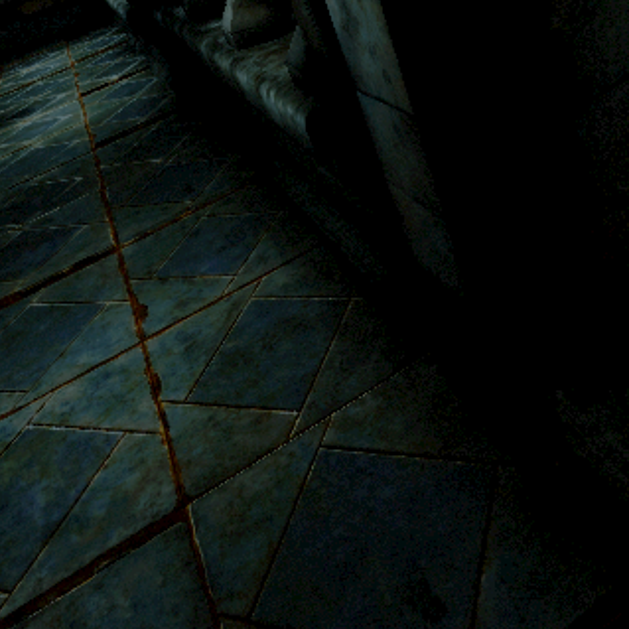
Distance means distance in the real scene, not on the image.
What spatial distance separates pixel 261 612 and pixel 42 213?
11.5 ft

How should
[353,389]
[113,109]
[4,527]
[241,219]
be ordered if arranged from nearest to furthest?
[353,389], [4,527], [241,219], [113,109]

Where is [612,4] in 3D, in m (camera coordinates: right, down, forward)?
(0.62, -0.65, 1.17)

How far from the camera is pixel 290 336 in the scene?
2541mm

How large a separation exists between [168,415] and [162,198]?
184 cm

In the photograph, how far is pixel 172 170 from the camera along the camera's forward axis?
4205 mm

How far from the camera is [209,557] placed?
6.32 feet

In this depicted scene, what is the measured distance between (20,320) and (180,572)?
6.34 feet

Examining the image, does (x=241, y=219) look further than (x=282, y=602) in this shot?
Yes

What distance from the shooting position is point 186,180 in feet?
13.1

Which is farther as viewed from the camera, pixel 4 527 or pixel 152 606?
pixel 4 527

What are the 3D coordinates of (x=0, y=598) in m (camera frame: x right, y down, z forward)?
(-0.90, 0.81, 2.15)

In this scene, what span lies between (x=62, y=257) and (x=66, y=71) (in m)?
5.48

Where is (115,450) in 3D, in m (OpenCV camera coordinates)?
(-0.68, 0.45, 2.44)

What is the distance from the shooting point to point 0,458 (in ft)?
8.69

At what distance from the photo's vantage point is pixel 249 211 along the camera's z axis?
3.45 meters

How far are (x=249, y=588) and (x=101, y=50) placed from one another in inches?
320

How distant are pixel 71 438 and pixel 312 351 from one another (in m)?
0.95

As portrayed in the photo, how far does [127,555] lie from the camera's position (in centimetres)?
211

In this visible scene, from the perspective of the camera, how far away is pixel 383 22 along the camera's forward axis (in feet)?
4.49

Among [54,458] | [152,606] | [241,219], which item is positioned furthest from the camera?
[241,219]

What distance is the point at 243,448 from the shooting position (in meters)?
2.21

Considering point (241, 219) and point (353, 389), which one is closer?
point (353, 389)
